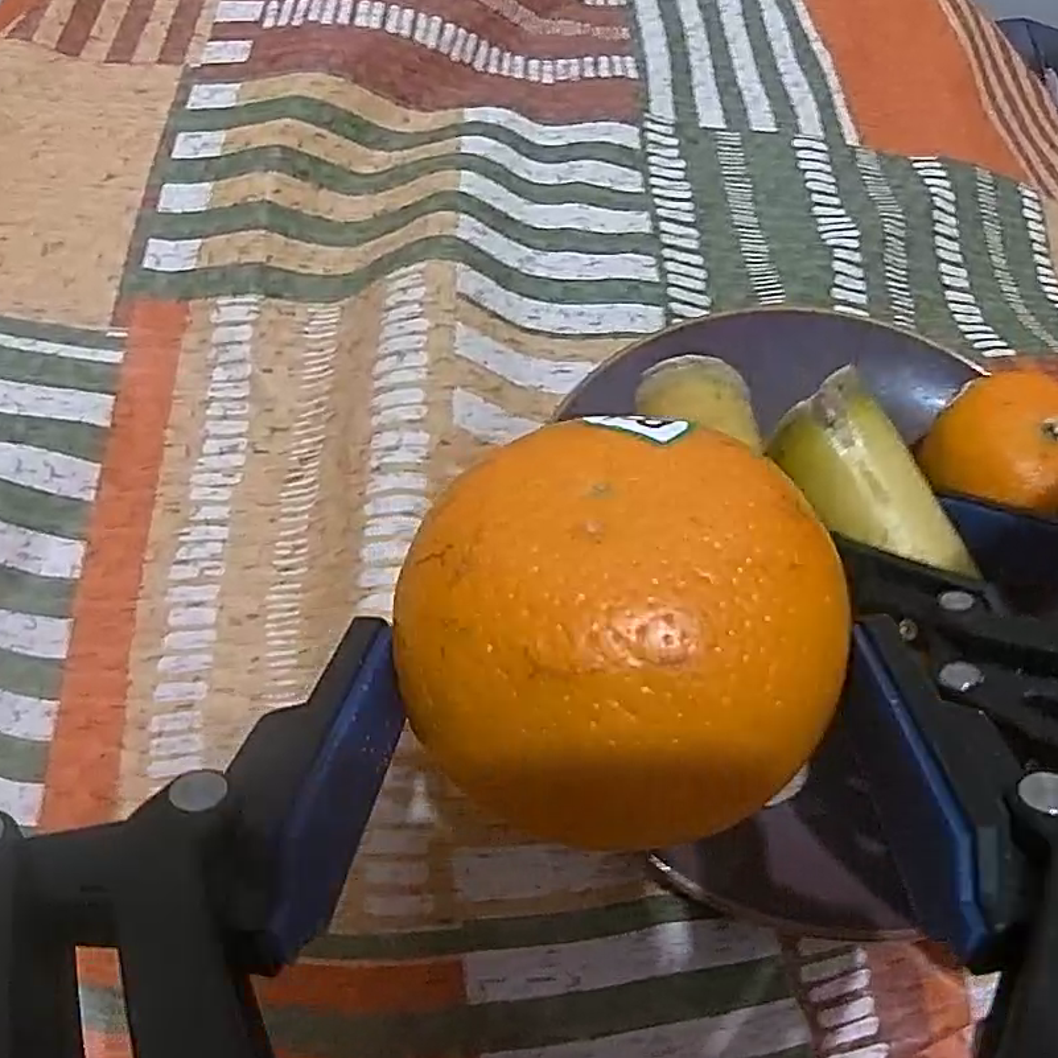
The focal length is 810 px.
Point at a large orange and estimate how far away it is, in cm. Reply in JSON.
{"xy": [624, 634], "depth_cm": 9.2}
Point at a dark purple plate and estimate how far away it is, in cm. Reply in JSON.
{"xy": [798, 350], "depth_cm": 26.1}
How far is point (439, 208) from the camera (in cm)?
26.7
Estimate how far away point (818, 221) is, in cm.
33.0
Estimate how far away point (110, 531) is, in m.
0.20
